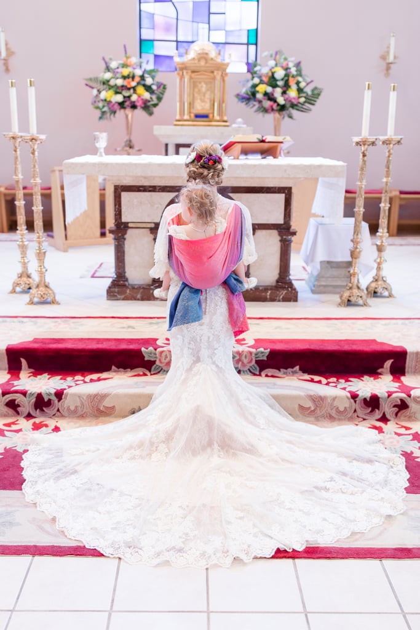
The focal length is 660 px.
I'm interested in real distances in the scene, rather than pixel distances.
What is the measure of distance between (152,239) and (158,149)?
4.52 metres

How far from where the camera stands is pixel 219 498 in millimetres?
2934

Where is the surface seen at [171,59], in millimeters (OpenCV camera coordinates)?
(-544, -3648, 9430)

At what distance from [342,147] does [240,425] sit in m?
7.42

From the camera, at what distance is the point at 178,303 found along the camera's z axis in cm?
329

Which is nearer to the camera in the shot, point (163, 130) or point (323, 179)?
point (323, 179)

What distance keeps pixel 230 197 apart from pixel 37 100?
530 cm

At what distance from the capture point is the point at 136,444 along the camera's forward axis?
3.31 metres

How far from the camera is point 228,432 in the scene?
324 centimetres

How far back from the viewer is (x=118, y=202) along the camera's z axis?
17.7 feet

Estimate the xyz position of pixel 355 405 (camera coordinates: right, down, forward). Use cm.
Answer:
(89, 55, 402)

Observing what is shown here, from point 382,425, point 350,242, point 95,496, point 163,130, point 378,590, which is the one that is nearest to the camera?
point 378,590

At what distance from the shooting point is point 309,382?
4203 millimetres

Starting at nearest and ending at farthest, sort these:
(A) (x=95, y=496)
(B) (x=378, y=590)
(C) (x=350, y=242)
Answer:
1. (B) (x=378, y=590)
2. (A) (x=95, y=496)
3. (C) (x=350, y=242)

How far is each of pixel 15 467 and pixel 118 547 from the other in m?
0.93

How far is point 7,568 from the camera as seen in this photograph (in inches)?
104

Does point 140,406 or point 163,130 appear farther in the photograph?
point 163,130

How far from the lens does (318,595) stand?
2.51 meters

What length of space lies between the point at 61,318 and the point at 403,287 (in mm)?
3225

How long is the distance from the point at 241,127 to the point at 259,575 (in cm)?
632

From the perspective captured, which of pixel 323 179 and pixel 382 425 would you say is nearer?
pixel 382 425

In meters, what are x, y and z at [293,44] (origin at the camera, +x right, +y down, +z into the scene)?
(1.18, -3.83, 9.37)

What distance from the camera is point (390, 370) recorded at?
14.4 ft
